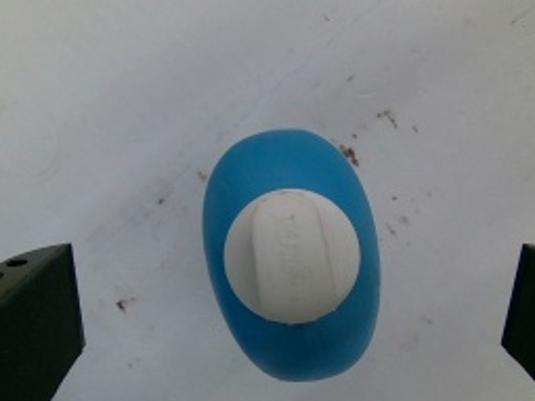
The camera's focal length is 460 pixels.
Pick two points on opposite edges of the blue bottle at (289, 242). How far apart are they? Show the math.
Physical span ≈ 7.8 cm
Opposite edges: (268, 133), (317, 378)
Span in pixels = √((317 − 268)² + (378 − 133)²) = 250 px
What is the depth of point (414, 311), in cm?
29.7
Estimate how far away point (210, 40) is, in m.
0.29
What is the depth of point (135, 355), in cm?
31.4
